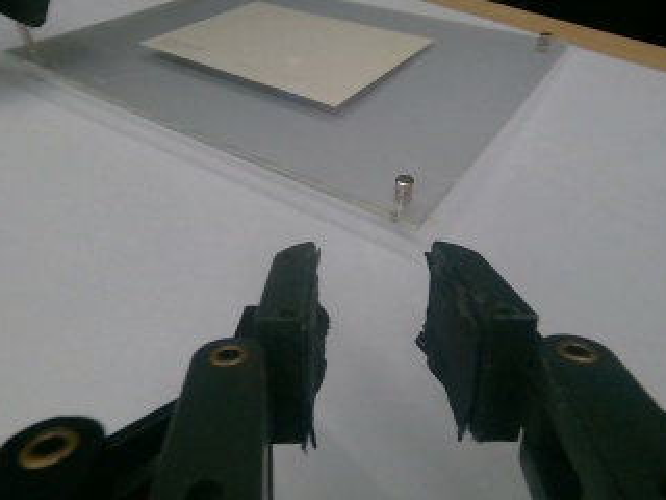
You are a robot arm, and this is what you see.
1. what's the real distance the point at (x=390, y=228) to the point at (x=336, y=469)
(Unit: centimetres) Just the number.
10.8
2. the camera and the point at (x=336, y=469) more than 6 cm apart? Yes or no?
yes
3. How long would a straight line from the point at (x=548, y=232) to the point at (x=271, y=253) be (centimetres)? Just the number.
12.5
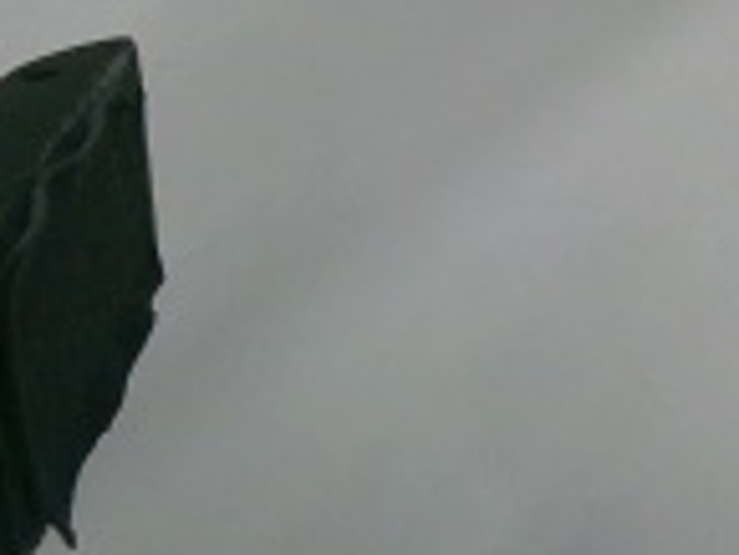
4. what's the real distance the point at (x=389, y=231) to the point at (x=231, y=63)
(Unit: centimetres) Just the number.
5.1
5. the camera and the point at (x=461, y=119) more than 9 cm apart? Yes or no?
yes
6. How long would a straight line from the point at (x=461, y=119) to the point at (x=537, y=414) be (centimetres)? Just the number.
6.3
